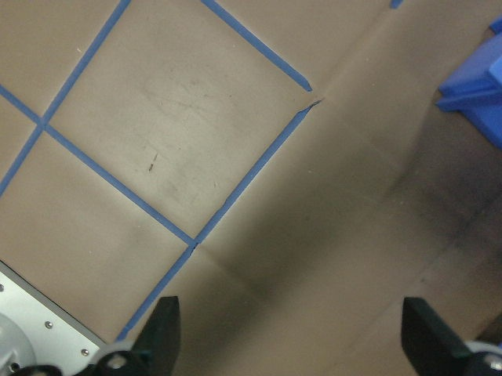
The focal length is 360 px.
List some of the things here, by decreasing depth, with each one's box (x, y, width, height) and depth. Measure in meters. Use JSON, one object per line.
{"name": "silver metal plate", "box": [0, 262, 105, 113], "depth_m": 0.487}
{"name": "blue plastic object", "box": [437, 34, 65, 115], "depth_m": 0.330}

